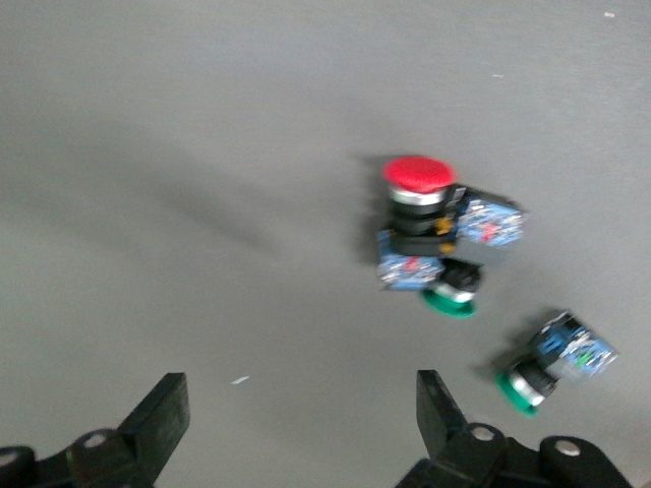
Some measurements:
### How far away does the surface at (381, 211) sit from the point where this was shot, in centimeters?
About 25 cm.

### Which one is closer to the lens, the surface at (611, 408) or the surface at (130, 143), in this image?
The surface at (130, 143).

### Find which of the surface at (522, 38) and the surface at (224, 326) lies farther from the camera.
The surface at (224, 326).

### What's the straight distance from the surface at (436, 260) over to the surface at (224, 326), in centimeters?
About 16 cm.

### distance camera the surface at (347, 103)
Give it in centimeters.
About 22 cm.

### The surface at (436, 260) is how far from the camera, in centimeters?
About 24 cm.

